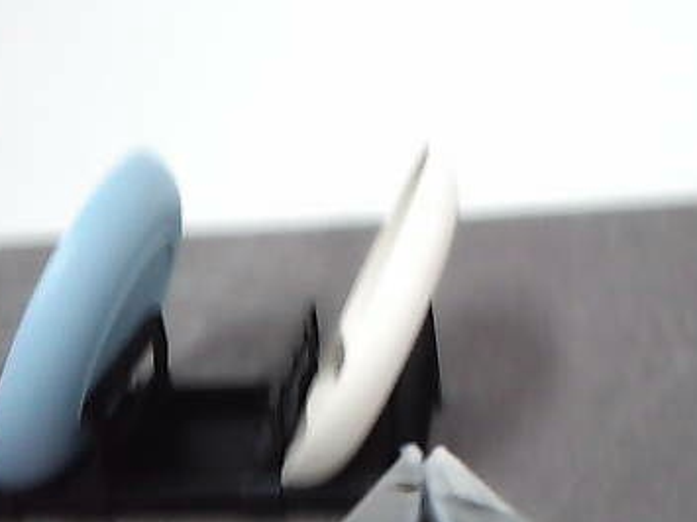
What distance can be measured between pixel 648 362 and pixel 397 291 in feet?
0.816

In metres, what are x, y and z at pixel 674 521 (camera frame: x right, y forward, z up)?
(0.168, 0.440, -0.135)

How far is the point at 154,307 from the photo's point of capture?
0.577 meters

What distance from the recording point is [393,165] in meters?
0.845

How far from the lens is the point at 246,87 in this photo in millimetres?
833

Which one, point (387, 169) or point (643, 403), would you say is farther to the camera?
point (387, 169)

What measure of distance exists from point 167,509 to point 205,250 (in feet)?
1.244

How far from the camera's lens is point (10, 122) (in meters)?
0.877

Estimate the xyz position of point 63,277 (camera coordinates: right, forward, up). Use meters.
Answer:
(-0.132, 0.429, -0.008)

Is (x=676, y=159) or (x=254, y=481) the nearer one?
(x=254, y=481)

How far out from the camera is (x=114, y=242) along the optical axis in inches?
17.75

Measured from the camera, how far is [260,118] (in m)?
0.844

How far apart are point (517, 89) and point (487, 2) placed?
79 mm

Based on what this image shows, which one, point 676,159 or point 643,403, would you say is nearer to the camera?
point 643,403

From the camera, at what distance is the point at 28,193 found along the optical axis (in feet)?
2.969

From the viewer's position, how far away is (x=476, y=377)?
59.1cm

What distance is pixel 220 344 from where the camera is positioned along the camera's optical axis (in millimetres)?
684

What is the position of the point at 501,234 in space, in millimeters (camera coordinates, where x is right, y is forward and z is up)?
(139, 798, 24)

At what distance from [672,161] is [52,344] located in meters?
0.593

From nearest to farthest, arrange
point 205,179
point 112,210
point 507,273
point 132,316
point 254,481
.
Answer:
1. point 112,210
2. point 254,481
3. point 132,316
4. point 507,273
5. point 205,179

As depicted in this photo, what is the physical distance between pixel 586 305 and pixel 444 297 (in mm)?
112

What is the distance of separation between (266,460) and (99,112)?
0.481m

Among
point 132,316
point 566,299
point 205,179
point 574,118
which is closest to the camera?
point 132,316
